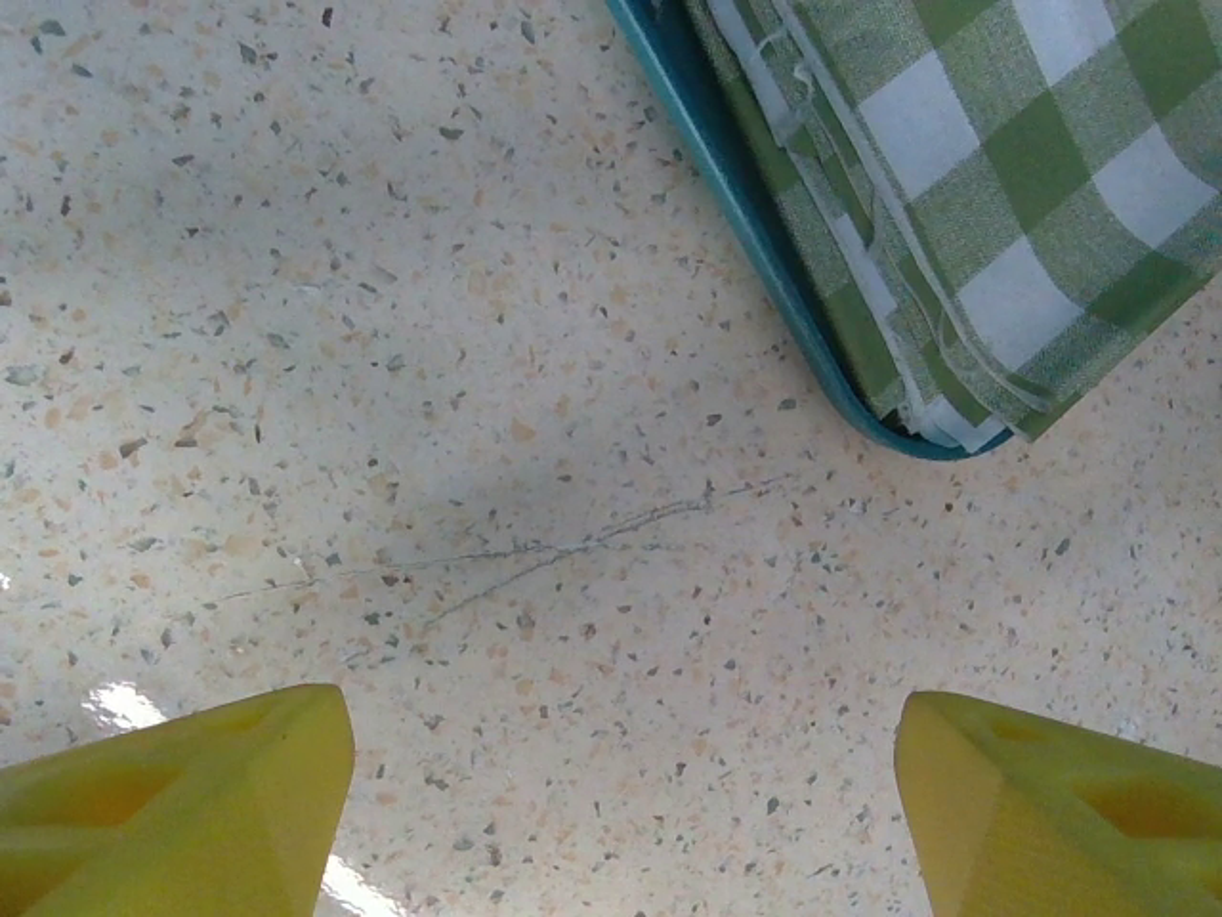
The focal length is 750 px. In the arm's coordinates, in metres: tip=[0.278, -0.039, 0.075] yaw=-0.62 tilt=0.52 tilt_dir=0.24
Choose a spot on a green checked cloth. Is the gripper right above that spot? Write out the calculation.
Green checked cloth: at (990, 170)
Spot straight below the gripper: (513, 597)
Error right in the image: about 0.110 m
Error up in the image: about 0.093 m
Image right, in the arm's axes = (cos(yaw), sin(yaw)) = (cos(-0.62), sin(-0.62)) = (0.814, -0.581)
Image up, in the arm's axes = (-sin(yaw), cos(yaw)) = (0.581, 0.814)
Move = error right * image right + error up * image up = 0.110 * (0.814, -0.581) + 0.093 * (0.581, 0.814) = (0.144, 0.012) m
New position = tip + move = (0.278, -0.039) + (0.144, 0.012) = (0.422, -0.027) m
Length of the move = sqrt(0.144^2 + 0.012^2) = 0.144 m
Lined up (within 0.02 m)? 0.144 >= 0.02, so no
